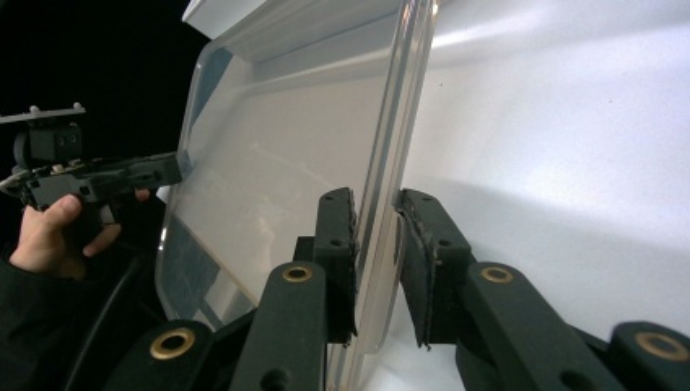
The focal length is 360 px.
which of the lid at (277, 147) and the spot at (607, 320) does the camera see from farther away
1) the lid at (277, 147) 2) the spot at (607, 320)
1
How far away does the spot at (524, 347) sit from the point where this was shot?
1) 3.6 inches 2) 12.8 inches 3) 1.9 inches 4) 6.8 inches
3
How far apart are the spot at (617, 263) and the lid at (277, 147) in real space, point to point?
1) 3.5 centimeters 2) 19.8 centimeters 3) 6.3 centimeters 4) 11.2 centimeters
2
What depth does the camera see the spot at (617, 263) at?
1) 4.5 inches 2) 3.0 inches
2
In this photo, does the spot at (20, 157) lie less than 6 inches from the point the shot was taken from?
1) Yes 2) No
2
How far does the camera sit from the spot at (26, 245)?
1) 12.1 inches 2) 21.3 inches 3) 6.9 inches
1
